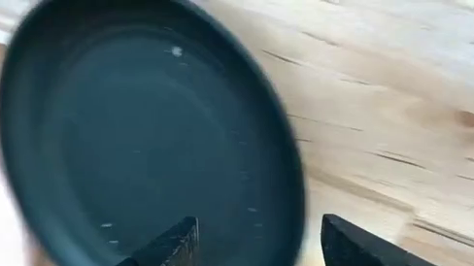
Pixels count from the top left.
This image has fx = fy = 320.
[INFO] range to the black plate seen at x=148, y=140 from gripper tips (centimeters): 10
